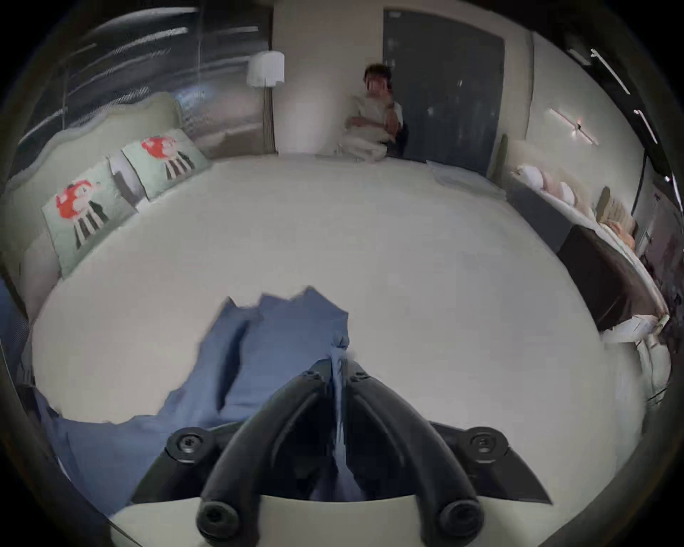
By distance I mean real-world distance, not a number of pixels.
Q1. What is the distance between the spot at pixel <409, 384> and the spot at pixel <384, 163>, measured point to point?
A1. 848 mm

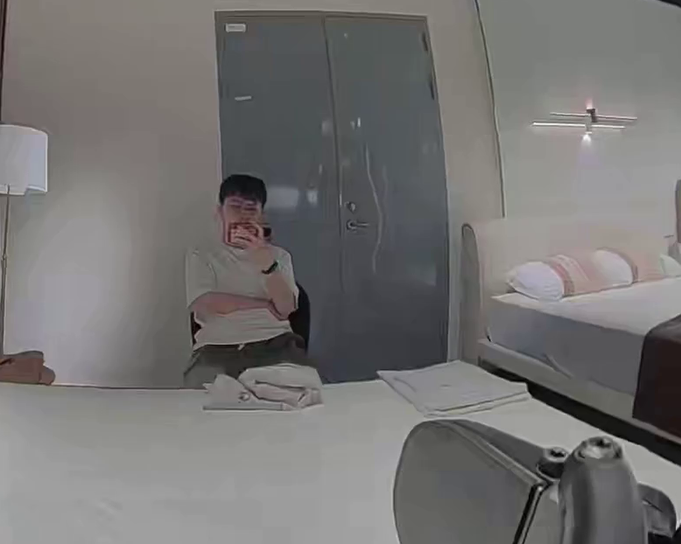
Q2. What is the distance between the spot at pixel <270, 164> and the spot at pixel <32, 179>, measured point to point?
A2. 1414 mm

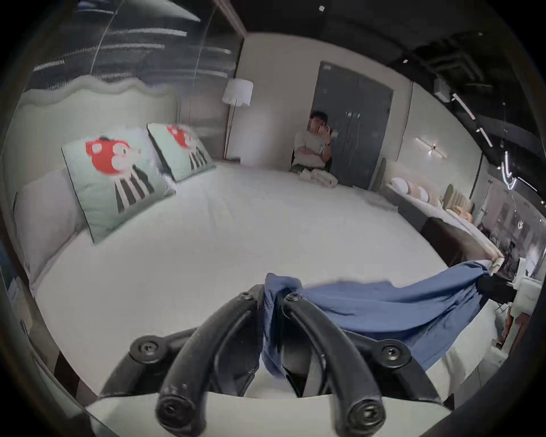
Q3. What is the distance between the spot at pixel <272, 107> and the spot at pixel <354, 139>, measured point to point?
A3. 1514 mm

